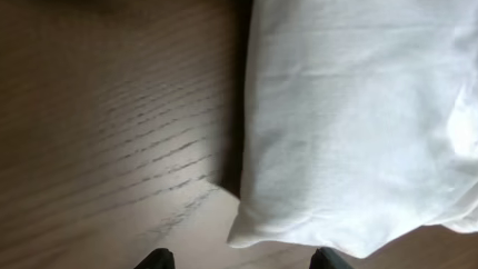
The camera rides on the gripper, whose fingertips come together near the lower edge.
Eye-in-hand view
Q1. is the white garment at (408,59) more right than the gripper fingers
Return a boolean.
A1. true

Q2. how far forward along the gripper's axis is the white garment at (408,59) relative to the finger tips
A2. 4.5 in from the fingertips.

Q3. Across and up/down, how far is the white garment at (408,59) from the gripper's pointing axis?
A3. Shift 3.4 in to the right and 1.1 in up.

